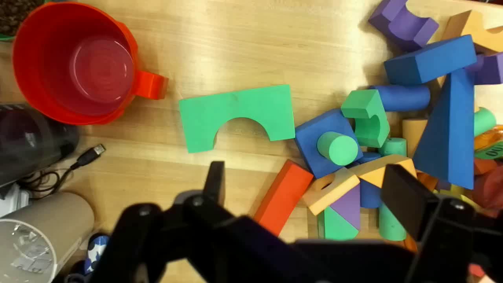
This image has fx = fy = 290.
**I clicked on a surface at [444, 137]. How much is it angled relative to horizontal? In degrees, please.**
88°.

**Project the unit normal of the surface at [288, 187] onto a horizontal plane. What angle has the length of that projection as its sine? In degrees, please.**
2°.

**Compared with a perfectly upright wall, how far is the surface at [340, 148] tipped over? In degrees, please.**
84°.

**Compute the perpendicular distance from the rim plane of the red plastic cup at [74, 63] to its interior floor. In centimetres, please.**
7.5 cm.

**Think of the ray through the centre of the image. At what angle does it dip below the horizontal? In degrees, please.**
80°.

